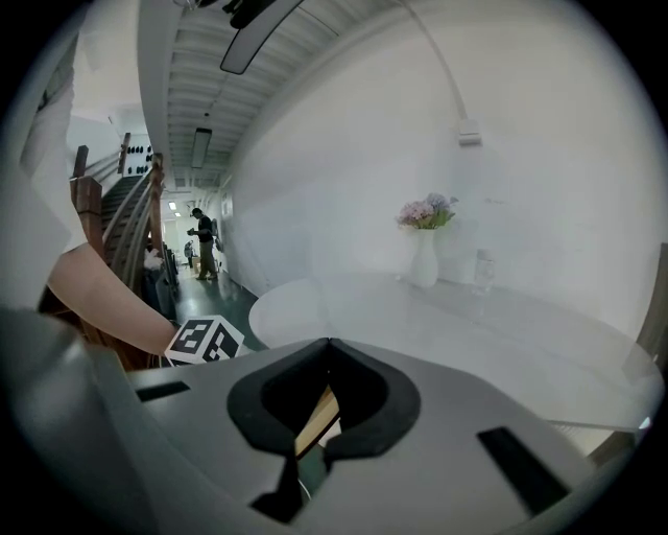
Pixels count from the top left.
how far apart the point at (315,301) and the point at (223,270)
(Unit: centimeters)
432.7 centimeters.

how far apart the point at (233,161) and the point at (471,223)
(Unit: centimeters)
328.1 centimeters.

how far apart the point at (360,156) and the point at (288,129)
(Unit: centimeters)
85.5 centimeters.

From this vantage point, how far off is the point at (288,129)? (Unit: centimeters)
107.0 centimeters.

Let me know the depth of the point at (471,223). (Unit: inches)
18.0 inches.

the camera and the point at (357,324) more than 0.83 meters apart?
No.

